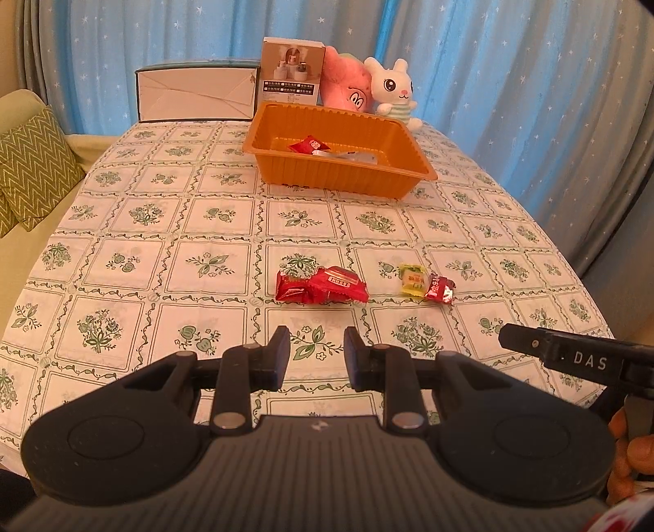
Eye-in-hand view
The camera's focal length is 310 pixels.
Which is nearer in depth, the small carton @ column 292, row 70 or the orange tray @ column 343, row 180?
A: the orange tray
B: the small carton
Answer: A
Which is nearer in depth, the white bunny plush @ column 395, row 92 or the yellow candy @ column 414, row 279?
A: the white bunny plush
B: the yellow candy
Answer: B
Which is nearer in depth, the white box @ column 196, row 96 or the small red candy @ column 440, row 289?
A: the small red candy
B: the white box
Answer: A
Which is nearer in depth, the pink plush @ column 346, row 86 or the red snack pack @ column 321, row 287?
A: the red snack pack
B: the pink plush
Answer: A
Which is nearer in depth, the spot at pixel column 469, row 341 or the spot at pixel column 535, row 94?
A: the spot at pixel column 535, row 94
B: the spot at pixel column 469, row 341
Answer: B
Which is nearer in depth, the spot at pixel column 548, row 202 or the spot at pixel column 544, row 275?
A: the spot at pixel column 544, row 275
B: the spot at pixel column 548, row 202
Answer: A
